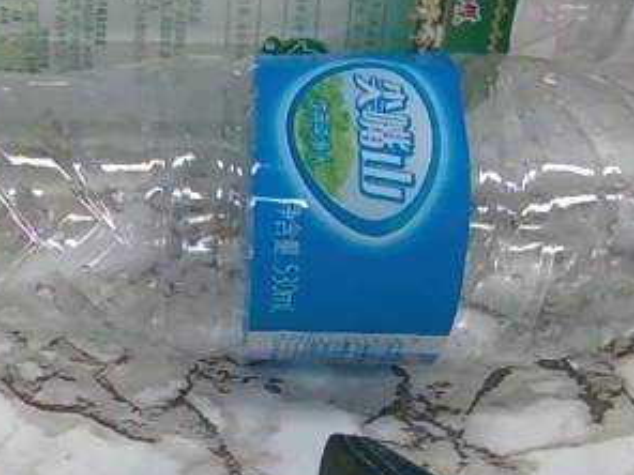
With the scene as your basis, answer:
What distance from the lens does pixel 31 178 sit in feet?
0.571

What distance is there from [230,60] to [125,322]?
66mm

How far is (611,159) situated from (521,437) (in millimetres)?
62

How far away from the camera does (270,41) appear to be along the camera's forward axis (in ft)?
0.702

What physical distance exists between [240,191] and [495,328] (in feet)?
0.187

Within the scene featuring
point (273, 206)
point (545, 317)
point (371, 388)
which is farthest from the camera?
point (371, 388)

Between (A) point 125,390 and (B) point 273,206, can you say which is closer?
(B) point 273,206

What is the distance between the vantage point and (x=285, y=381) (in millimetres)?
214

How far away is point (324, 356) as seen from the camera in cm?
19.3

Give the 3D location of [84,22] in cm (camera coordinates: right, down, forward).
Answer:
(-5.2, -4.9, 20.9)

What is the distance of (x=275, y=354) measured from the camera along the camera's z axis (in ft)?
0.626

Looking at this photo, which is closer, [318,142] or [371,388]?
[318,142]

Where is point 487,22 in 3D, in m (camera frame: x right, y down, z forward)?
(0.035, -0.046, 0.219)

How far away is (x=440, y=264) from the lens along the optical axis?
17.7cm

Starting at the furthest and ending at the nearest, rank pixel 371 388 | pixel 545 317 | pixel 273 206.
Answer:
pixel 371 388
pixel 545 317
pixel 273 206

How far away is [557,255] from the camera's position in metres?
0.190

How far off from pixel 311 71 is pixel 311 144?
19mm

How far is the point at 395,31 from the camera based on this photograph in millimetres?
215

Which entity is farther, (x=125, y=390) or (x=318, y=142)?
(x=125, y=390)

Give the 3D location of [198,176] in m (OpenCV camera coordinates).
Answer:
(-0.022, -0.011, 0.175)

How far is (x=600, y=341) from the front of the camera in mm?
202

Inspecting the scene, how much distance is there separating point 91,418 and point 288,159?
2.97 inches

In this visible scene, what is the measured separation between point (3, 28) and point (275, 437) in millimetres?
111
